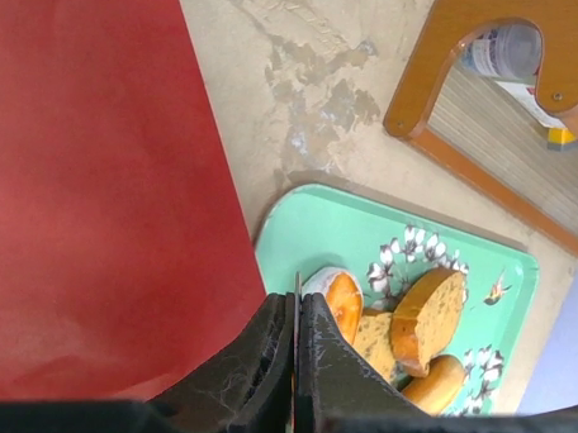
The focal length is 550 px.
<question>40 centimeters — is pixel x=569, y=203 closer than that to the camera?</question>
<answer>nope</answer>
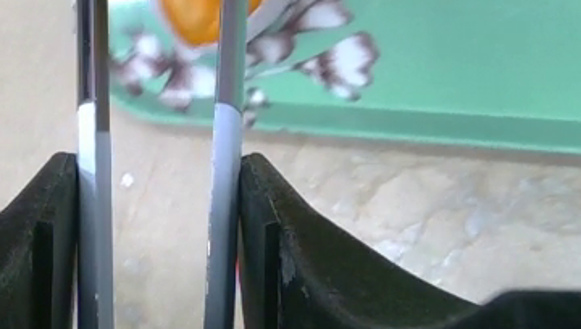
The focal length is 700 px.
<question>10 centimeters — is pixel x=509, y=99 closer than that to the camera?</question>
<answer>nope</answer>
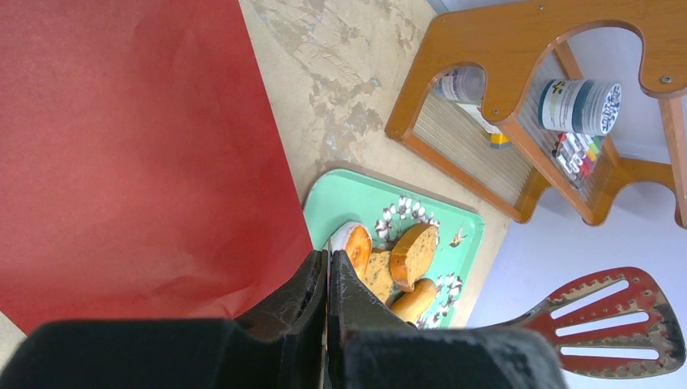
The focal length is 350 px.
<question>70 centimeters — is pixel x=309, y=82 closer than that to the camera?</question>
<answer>yep</answer>
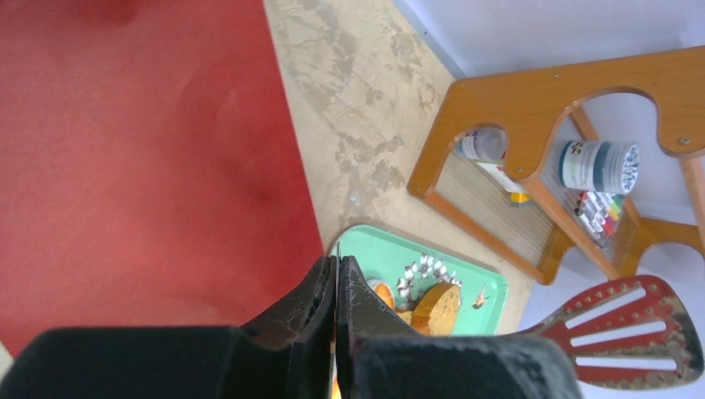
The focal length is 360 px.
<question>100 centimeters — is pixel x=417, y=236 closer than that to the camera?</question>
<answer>yep</answer>
